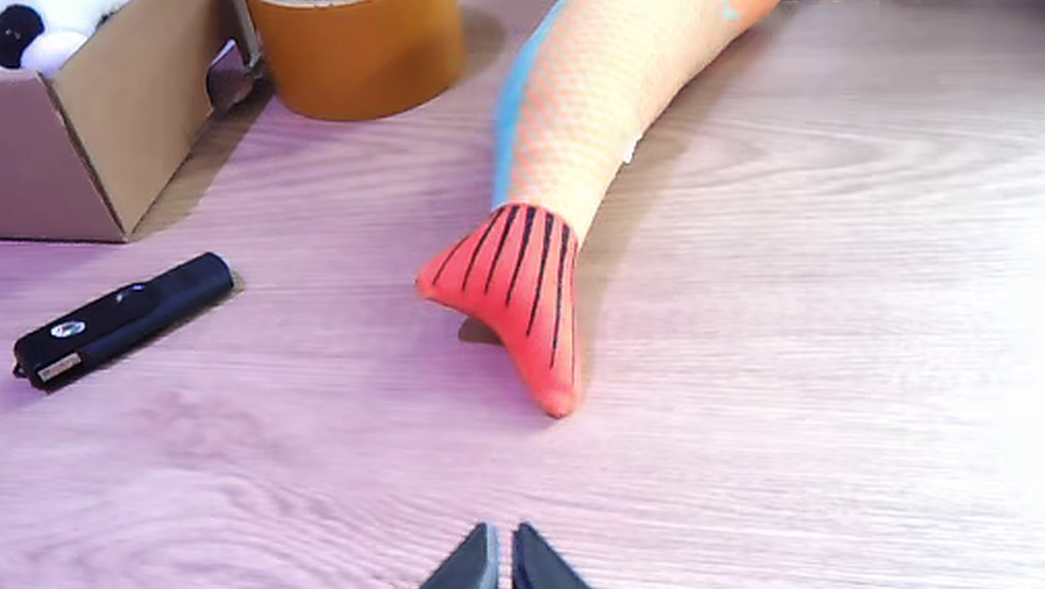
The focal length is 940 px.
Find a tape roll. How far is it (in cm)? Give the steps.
Position in the image: (347, 17)
Endpoints: (260, 37), (457, 2)
Size in pixels = √((457 - 260)² + (37 - 2)²) = 200 px
Real size ≈ 8.1 cm
Depth = focal length × real size / size in pixels = 940 × 8.1 / 200 = 38.1 cm
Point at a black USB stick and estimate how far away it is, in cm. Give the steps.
Position in the image: (122, 317)
Endpoints: (14, 375), (230, 267)
Size in pixels = √((230 - 14)² + (375 - 267)²) = 241 px
Real size ≈ 7.4 cm
Depth = focal length × real size / size in pixels = 940 × 7.4 / 241 = 28.9 cm
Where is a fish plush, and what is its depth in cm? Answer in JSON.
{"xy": [610, 104], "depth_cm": 30.5}
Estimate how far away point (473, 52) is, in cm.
42.2
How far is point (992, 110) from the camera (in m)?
0.346
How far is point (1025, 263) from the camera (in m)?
0.287
